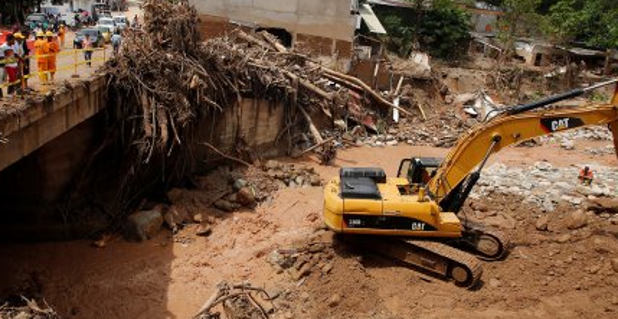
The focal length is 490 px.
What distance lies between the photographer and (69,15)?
4537 centimetres

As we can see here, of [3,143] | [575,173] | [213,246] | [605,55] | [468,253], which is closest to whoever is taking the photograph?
[3,143]

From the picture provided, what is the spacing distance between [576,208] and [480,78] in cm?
1967

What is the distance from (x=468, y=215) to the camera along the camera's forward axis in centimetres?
1244

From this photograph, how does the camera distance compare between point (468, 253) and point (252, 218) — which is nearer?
point (468, 253)

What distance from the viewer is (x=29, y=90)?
9964mm

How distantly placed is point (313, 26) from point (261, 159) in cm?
1449

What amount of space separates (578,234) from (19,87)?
12405mm

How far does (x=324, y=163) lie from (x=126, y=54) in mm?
7854

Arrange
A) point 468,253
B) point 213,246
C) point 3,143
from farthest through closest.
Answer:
point 213,246 → point 468,253 → point 3,143

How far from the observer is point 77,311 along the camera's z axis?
31.0 ft

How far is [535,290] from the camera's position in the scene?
352 inches

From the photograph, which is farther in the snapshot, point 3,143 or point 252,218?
point 252,218

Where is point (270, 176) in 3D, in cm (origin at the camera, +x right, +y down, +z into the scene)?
(-124, 55, 1518)

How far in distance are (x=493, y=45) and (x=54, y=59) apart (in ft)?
123

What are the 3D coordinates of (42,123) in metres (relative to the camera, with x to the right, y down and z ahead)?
(-5.48, -0.74, 9.69)

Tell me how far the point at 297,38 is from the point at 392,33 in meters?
11.8

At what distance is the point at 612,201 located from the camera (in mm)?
12683

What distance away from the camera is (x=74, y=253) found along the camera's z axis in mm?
11542

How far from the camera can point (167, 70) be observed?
12943 mm

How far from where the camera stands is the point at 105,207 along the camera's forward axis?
12669 mm

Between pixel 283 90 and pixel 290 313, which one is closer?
pixel 290 313

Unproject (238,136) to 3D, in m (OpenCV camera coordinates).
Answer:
(-2.36, -0.75, 16.11)
